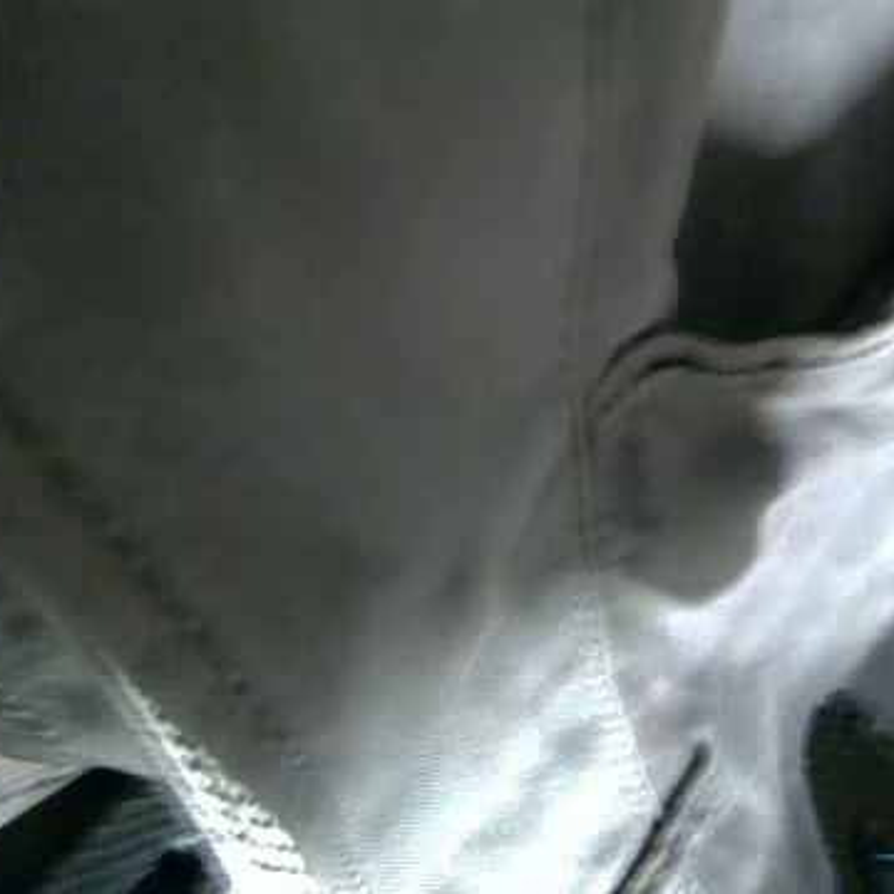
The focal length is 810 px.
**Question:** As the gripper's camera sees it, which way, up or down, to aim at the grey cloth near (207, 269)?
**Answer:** up

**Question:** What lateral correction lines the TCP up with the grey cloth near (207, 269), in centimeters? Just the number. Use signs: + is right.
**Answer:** -2.6

